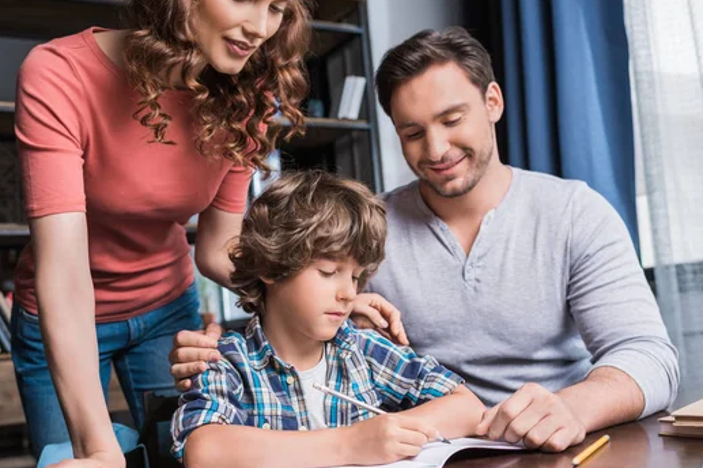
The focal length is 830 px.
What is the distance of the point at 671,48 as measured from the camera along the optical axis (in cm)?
237

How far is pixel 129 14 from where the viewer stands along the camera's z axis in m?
1.31

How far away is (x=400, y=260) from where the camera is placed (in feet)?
5.18

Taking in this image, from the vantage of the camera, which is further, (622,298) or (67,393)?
(622,298)

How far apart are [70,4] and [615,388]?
8.01 feet

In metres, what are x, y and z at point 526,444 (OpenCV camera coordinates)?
(0.20, 0.24, 0.96)

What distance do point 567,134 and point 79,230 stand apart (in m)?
1.86

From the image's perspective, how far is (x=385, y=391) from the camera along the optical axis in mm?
1223

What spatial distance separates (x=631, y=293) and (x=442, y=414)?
47 centimetres

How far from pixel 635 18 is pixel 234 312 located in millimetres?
1904

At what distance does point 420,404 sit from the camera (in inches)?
46.0

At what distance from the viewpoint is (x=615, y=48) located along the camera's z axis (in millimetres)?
2561

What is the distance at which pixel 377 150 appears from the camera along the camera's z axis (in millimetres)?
3338

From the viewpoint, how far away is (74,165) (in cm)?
116

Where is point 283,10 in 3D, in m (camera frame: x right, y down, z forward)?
(-0.10, -0.34, 1.28)

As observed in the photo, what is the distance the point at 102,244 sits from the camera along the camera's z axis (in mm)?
1447

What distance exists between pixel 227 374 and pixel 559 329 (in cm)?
65

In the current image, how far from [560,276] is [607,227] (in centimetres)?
12

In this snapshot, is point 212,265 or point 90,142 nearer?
point 90,142

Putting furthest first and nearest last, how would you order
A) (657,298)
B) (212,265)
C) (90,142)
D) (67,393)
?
(657,298)
(212,265)
(90,142)
(67,393)

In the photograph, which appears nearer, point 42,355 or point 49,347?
point 49,347

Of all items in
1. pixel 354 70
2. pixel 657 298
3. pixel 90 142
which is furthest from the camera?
pixel 354 70

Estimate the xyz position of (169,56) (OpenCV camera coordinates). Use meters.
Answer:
(-0.27, -0.26, 1.22)
